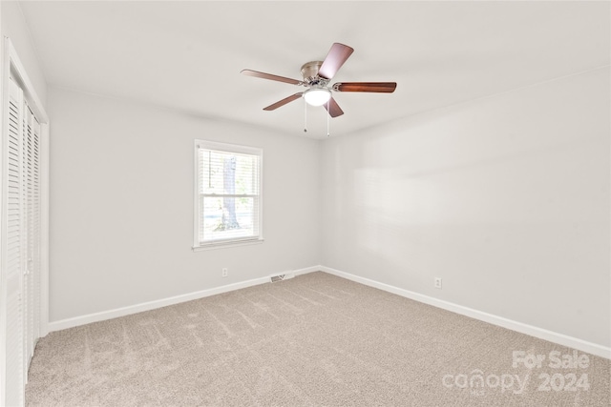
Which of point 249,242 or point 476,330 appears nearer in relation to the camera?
point 476,330

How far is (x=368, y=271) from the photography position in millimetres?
4391

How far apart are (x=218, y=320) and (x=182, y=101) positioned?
246 centimetres

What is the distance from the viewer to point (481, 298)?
3133mm

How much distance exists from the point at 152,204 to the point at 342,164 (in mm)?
2876

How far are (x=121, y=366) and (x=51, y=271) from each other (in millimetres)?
1367

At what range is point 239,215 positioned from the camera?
4250 millimetres

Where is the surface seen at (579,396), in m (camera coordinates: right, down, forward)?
(1.84, 1.30, 1.92)

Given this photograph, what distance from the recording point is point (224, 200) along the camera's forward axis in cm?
409

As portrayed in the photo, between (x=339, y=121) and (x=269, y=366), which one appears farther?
(x=339, y=121)

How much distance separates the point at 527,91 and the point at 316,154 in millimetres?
3077

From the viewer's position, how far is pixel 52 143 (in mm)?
2805

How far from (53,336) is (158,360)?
1.23m

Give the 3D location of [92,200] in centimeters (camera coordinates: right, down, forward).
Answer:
(-226, -3, 303)

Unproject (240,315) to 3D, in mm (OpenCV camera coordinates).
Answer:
(-740, 1264, 3238)

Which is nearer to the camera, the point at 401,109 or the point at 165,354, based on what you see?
the point at 165,354

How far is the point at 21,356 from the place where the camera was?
170 cm

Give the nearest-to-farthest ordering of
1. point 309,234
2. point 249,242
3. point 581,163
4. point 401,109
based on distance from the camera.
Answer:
point 581,163, point 401,109, point 249,242, point 309,234

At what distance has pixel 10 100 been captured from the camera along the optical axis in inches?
59.7

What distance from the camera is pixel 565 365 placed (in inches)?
89.7

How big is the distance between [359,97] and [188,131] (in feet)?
7.13

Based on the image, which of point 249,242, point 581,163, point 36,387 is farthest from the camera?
point 249,242

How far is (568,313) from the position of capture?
8.45 feet
